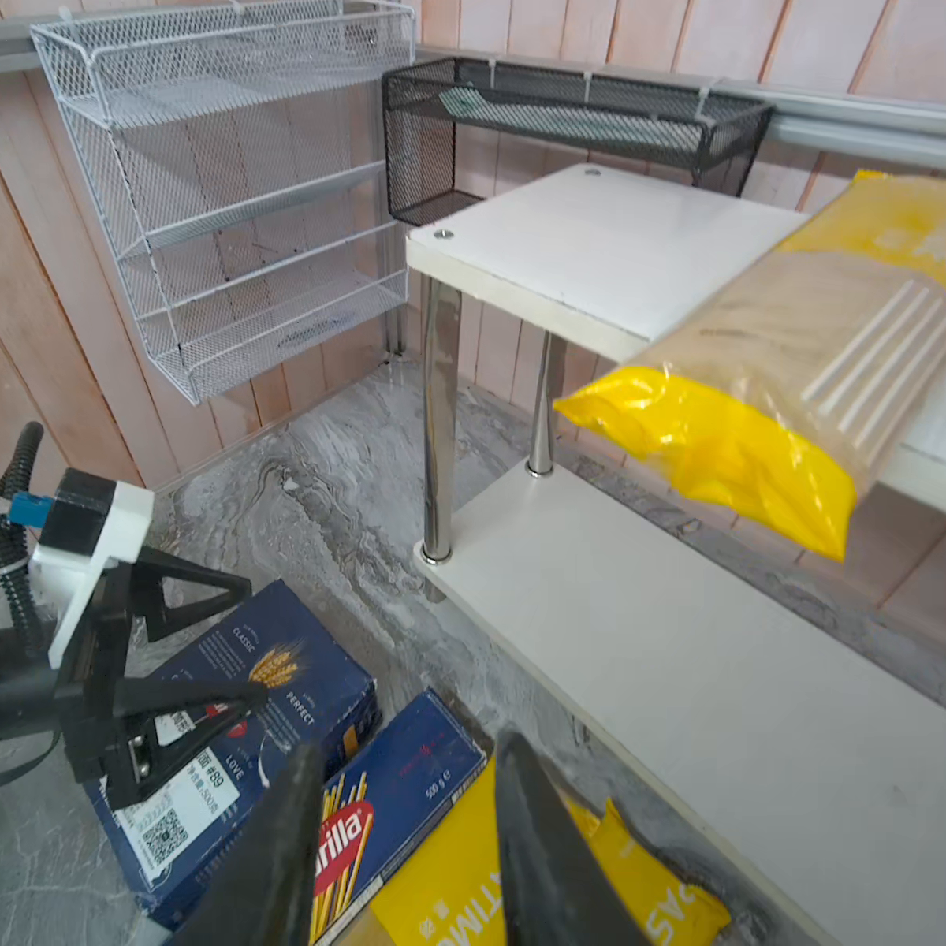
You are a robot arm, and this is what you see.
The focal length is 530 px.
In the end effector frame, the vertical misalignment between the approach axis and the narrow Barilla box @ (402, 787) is 29.0cm down.
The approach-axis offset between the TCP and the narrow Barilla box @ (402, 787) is 19.2cm.
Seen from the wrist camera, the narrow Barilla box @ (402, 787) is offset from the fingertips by 0.7cm left.
